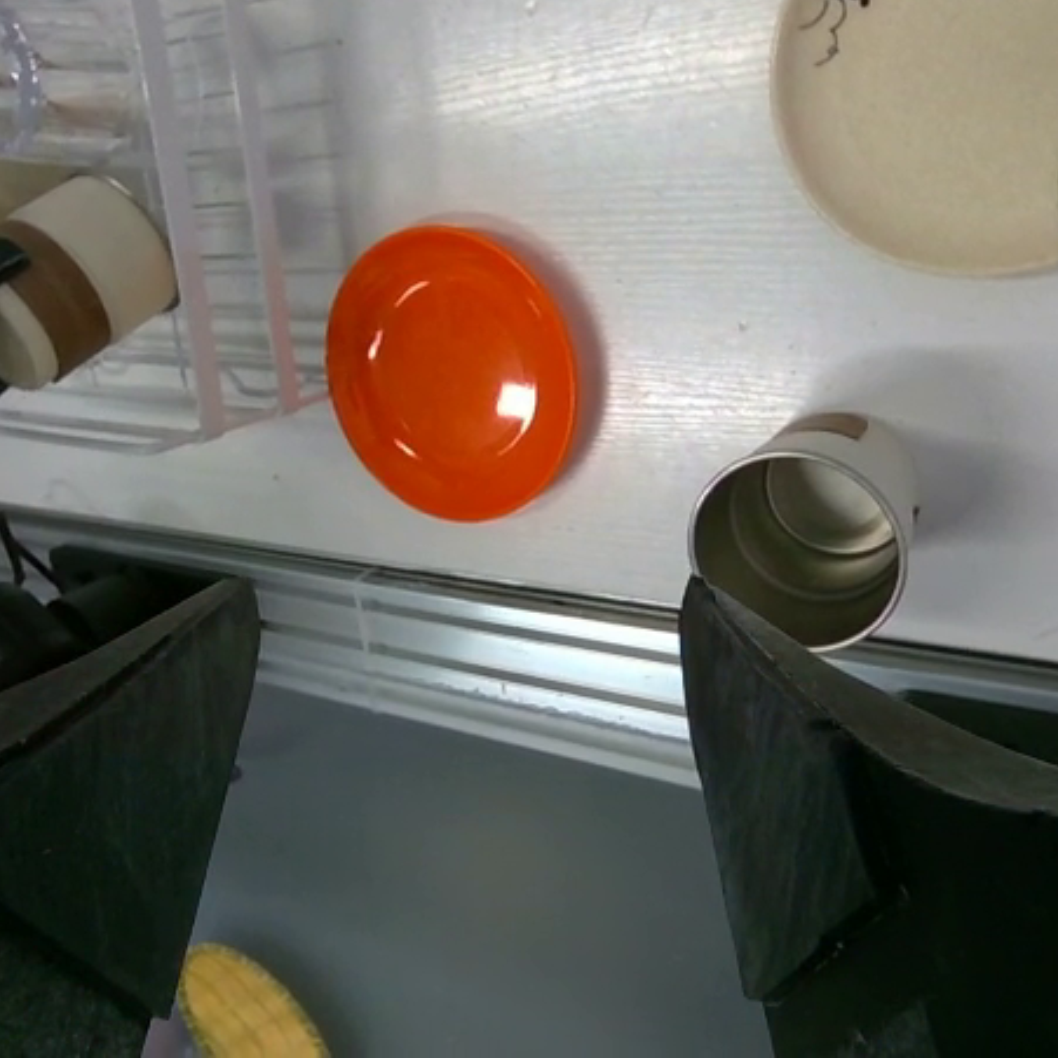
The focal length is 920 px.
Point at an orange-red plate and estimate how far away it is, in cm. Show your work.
Position in the image: (449, 348)
Endpoints: (451, 228), (451, 519)
Span in the image = 519 - 228 = 291 px
Physical span ≈ 14.9 cm
Distance from the camera = focal length × physical span / span in the image = 920 × 14.9 / 291 = 47.1 cm
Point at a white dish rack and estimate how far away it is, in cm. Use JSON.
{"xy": [193, 355], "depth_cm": 42.3}
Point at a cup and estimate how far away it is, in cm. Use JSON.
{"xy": [803, 529], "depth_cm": 40.2}
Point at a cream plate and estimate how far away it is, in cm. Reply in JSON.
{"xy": [998, 97], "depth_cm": 32.3}
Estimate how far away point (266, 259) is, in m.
0.46
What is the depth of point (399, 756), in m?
0.59
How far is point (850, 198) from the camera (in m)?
0.35
